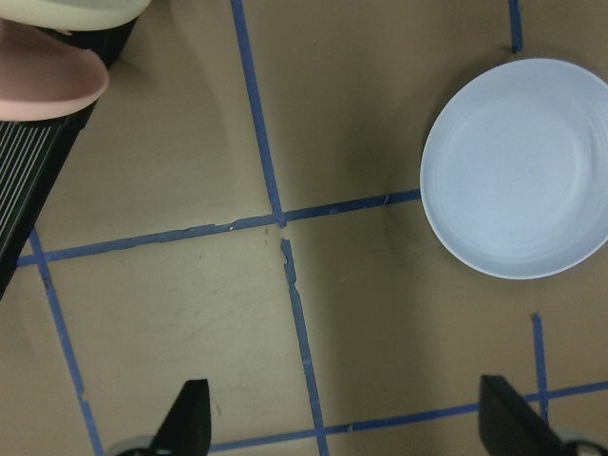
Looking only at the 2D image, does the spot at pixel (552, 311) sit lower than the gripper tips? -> no
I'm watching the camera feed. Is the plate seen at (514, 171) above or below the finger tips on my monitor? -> above
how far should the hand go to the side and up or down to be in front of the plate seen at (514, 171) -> right 18.3 cm, up 8.3 cm
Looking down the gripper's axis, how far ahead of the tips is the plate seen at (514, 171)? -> 27.1 cm
